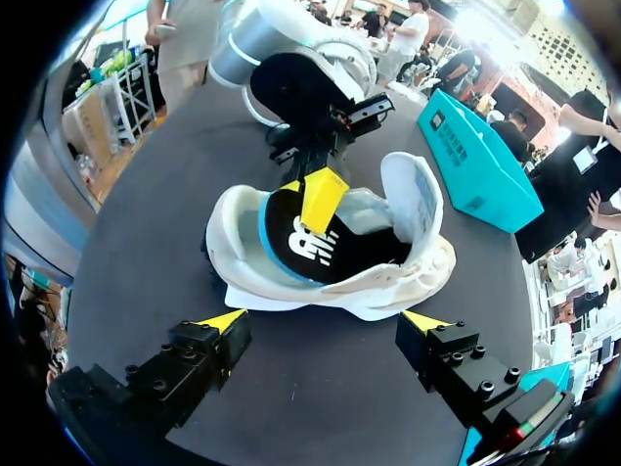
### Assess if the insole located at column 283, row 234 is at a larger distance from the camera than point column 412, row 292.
no

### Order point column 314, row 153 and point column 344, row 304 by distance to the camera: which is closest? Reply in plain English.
Point column 314, row 153 is in front.

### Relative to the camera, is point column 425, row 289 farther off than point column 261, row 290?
yes

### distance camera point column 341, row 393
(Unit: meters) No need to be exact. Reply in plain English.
The camera is 0.17 meters from point column 341, row 393.

